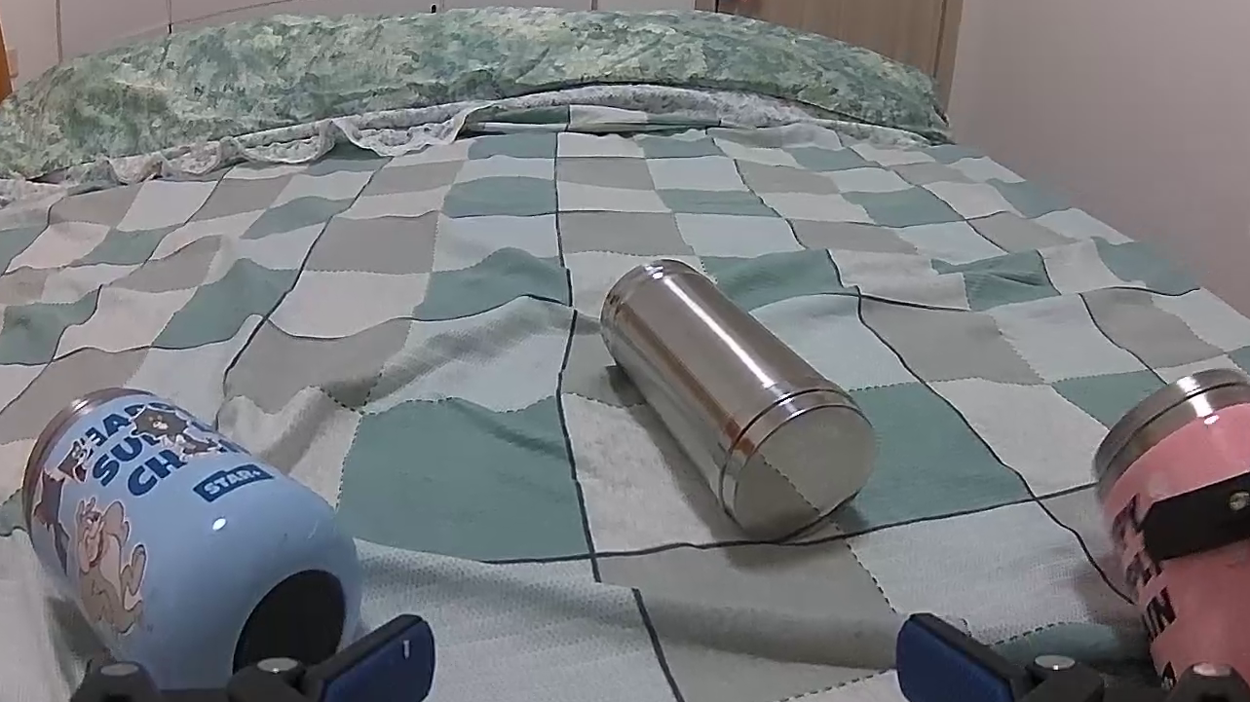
Tallying items from right to left across the image, does the blue printed cup at pixel <174, 533> get tallied before the steel flask at pixel <735, 401>?
no
Would a leftward swipe starting at the blue printed cup at pixel <174, 533>, as seen by the camera, head toward the steel flask at pixel <735, 401>?
no
Does the steel flask at pixel <735, 401> fail to be nearer the lens than the blue printed cup at pixel <174, 533>?
yes
